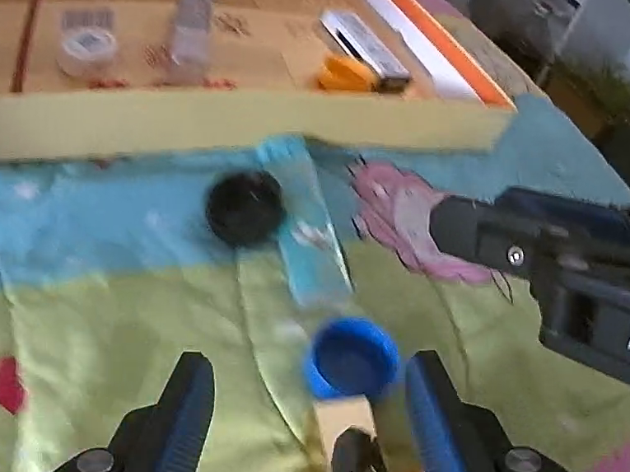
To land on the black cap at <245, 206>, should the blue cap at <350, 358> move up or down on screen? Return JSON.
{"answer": "up"}
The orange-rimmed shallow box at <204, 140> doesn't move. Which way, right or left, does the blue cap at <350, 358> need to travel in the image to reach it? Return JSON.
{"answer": "left"}
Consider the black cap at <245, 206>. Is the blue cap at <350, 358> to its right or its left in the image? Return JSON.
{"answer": "right"}
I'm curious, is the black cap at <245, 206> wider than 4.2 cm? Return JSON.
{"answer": false}
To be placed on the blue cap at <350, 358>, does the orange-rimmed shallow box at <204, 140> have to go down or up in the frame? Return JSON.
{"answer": "down"}
